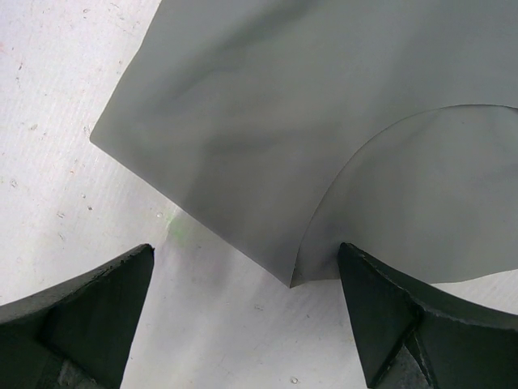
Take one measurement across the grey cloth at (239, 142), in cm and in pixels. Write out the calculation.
Real span ≈ 18.5 cm
Endpoints: (93, 142), (493, 142)
Span in pixels = 493 - 93 = 400 px
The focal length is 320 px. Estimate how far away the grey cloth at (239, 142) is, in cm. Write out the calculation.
Depth = focal length · real span / span in pixels = 320 · 18.5 / 400 = 14.8 cm
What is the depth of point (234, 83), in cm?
14.2
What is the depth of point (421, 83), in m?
0.131
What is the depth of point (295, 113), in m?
0.141
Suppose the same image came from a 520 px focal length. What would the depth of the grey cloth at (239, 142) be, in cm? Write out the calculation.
Depth = focal length · real span / span in pixels = 520 · 18.5 / 400 = 24.1 cm
